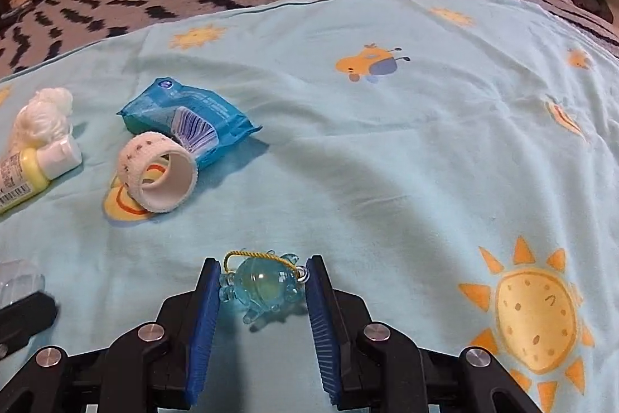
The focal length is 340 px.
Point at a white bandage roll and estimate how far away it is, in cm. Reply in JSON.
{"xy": [163, 194], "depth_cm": 16.1}
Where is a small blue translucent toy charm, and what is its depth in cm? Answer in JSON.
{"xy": [267, 282], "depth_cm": 11.5}
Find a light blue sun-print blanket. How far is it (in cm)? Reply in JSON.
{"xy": [478, 174], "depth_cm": 14.1}
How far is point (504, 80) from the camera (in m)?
0.206
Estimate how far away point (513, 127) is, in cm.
16.1
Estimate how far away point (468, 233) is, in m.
0.118
